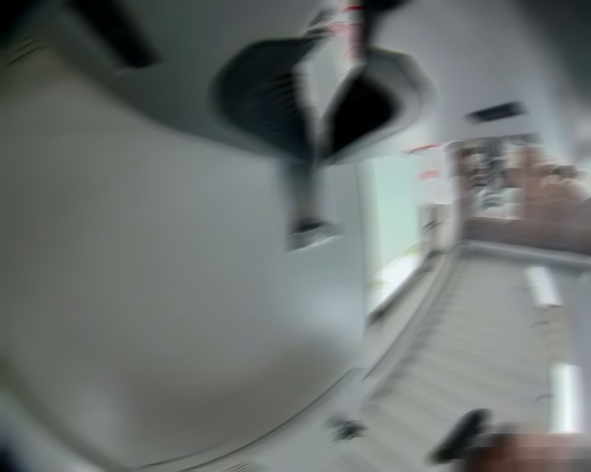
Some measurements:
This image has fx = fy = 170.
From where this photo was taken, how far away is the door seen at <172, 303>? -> 7.5cm.
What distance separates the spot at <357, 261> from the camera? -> 14.2cm.
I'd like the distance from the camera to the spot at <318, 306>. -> 12.8cm.
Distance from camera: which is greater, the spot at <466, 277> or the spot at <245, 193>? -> The spot at <466, 277>.
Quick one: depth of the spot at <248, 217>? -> 10.6cm.
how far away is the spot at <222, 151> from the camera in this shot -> 10.0cm.
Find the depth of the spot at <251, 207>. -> 10.7cm.
